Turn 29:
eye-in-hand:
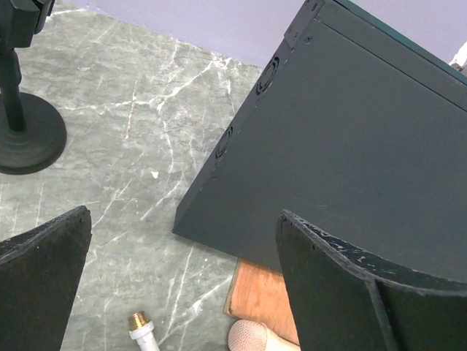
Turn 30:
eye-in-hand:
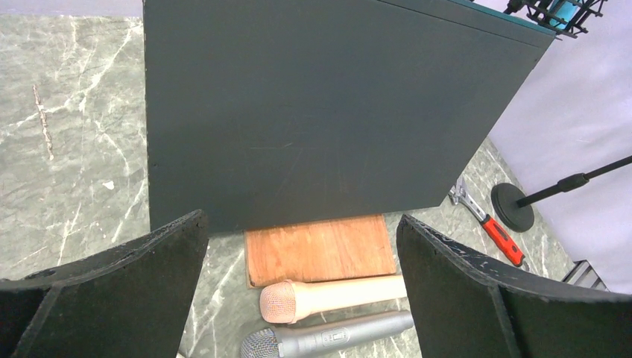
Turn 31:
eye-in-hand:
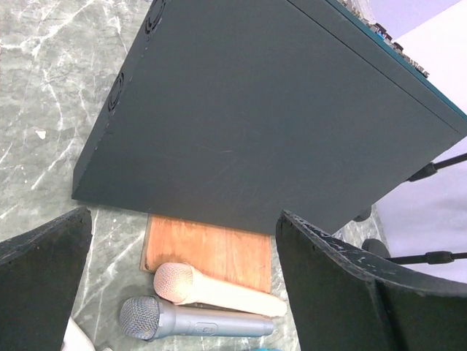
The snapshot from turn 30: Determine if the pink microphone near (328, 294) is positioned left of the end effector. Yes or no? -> no
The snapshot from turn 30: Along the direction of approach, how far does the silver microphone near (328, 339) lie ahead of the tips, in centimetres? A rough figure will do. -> ~1cm
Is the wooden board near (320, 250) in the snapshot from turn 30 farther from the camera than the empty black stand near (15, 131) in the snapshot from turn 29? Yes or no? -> yes
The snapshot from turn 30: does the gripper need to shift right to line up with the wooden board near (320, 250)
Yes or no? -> yes
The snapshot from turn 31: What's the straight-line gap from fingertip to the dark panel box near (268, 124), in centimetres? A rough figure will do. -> ~21cm
